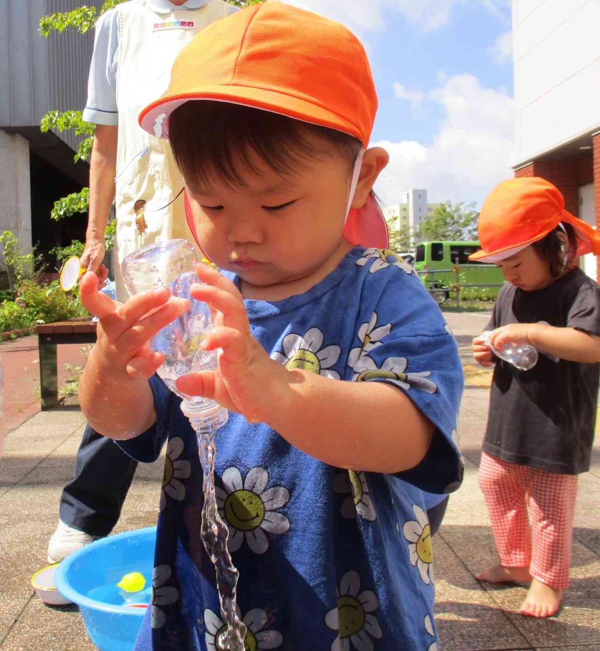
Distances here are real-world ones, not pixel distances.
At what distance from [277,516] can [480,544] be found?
2.23 metres

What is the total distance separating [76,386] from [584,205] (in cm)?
1316

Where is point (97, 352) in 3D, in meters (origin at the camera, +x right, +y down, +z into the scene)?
(-0.33, 0.04, 1.10)

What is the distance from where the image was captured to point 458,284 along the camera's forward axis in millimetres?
20625

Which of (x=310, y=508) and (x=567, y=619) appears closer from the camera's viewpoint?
(x=310, y=508)

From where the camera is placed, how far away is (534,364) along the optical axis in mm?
2727

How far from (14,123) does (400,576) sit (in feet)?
58.4

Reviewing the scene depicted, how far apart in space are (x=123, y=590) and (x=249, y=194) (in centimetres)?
173

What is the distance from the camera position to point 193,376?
0.96 meters

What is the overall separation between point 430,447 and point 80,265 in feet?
6.06

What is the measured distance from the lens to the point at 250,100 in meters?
1.03

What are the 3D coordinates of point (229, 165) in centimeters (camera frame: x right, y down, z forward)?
(-12, -26, 109)

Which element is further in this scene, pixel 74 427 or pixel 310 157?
pixel 74 427

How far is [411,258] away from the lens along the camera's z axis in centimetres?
2483

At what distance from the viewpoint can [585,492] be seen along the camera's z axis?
3.67 metres

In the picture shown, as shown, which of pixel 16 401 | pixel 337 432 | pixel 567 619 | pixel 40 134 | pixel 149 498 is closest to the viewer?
pixel 337 432

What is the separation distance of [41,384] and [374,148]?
514cm

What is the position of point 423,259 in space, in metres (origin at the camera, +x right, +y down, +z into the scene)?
(4.98, -2.65, 26.72)

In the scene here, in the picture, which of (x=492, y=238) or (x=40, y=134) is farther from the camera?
(x=40, y=134)

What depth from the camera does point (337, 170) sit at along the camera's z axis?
3.86ft

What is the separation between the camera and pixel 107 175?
2.81 meters

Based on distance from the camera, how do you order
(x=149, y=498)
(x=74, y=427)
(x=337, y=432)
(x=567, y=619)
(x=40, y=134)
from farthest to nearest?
(x=40, y=134) → (x=74, y=427) → (x=149, y=498) → (x=567, y=619) → (x=337, y=432)

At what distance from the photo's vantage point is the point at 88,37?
19594mm
